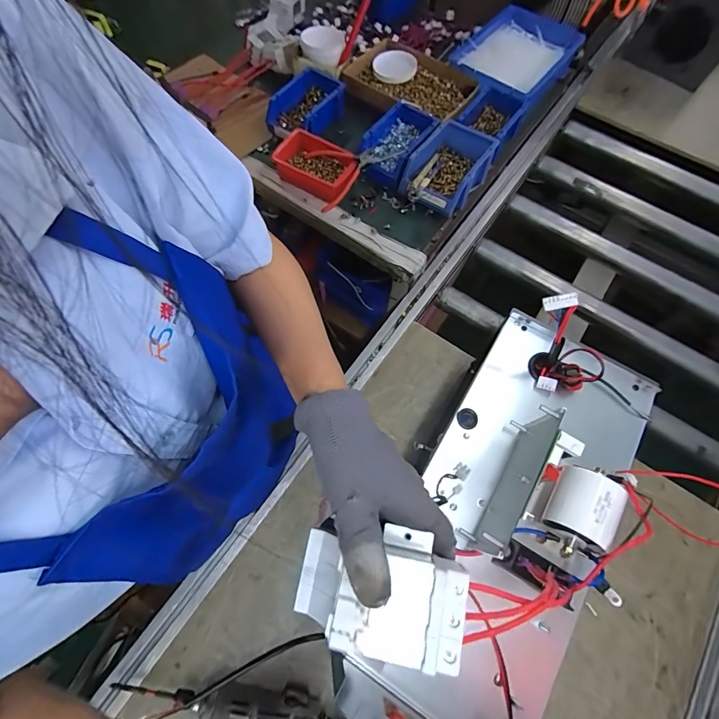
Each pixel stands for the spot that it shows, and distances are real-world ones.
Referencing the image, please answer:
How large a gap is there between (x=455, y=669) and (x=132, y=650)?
0.519m

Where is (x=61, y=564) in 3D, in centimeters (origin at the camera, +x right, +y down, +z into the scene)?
(-17.1, 11.8, 23.0)

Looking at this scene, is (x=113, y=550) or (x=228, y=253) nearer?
(x=113, y=550)

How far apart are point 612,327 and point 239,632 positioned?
0.822 meters

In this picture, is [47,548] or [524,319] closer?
[47,548]

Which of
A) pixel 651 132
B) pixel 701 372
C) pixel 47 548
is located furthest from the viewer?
pixel 651 132

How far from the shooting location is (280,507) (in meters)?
0.594

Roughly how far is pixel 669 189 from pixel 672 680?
0.978 meters

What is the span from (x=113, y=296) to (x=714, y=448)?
0.884m

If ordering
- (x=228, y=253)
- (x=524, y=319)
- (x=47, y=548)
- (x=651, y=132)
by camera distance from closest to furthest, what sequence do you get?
1. (x=47, y=548)
2. (x=228, y=253)
3. (x=524, y=319)
4. (x=651, y=132)

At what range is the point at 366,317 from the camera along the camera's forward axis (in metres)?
0.997

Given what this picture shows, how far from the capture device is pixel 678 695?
524 mm

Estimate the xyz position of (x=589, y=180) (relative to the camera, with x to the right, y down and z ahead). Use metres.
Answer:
(0.515, -0.399, 0.881)

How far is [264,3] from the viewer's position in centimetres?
112.1

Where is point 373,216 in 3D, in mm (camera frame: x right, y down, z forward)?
(29, -282, 782)

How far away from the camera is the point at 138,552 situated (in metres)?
0.271

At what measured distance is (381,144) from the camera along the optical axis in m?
0.826

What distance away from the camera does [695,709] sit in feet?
1.711

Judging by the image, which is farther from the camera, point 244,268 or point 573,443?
point 573,443

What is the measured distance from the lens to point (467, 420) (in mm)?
473

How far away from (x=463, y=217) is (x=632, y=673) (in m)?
0.782

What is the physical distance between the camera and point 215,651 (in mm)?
533

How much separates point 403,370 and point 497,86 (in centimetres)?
66.5
